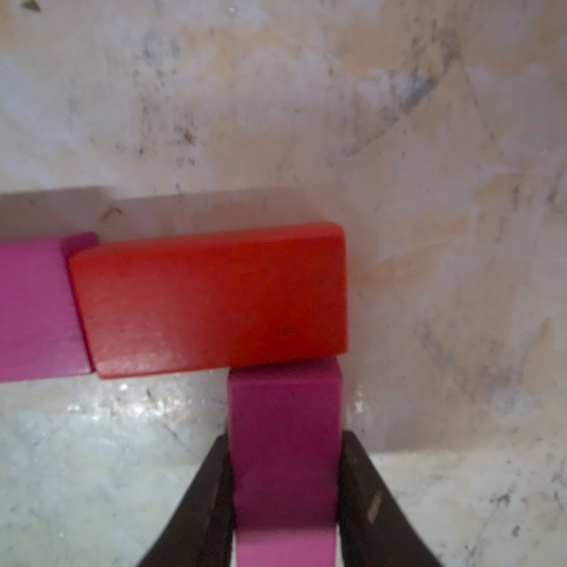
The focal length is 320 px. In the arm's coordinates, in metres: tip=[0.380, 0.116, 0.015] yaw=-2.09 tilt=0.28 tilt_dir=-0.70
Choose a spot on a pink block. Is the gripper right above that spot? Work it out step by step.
Pink block: at (284, 398)
Spot straight below the gripper: (282, 461)
Offset right in the image ≈ -0.001 m
Offset up in the image ≈ 0.026 m
Image right, in the arm's axes = (cos(yaw), sin(yaw)) = (cos(-2.09), sin(-2.09)) = (-0.496, -0.868)
Image up, in the arm's axes = (-sin(yaw), cos(yaw)) = (0.868, -0.496)
Move = offset right × image right + offset up × image up = -0.001 × (-0.496, -0.868) + 0.026 × (0.868, -0.496) = (0.023, -0.012) m
New position = tip + move = (0.380, 0.116) + (0.023, -0.012) = (0.403, 0.104) m
Length of the move = √(0.023² + (-0.012)²) = 0.026 m
Lined up (within 0.02 m)? 0.026 ≥ 0.02, so no
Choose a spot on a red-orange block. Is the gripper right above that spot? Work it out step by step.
Red-orange block: at (236, 298)
Spot straight below the gripper: (282, 461)
Offset right in the image ≈ -0.012 m
Offset up in the image ≈ 0.049 m
Image right, in the arm's axes = (cos(yaw), sin(yaw)) = (cos(-2.09), sin(-2.09)) = (-0.496, -0.868)
Image up, in the arm's axes = (-sin(yaw), cos(yaw)) = (0.868, -0.496)
Move = offset right × image right + offset up × image up = -0.012 × (-0.496, -0.868) + 0.049 × (0.868, -0.496) = (0.048, -0.014) m
New position = tip + move = (0.380, 0.116) + (0.048, -0.014) = (0.428, 0.102) m
Length of the move = √(0.048² + (-0.014)²) = 0.050 m
Lined up (within 0.02 m)? 0.050 ≥ 0.02, so no
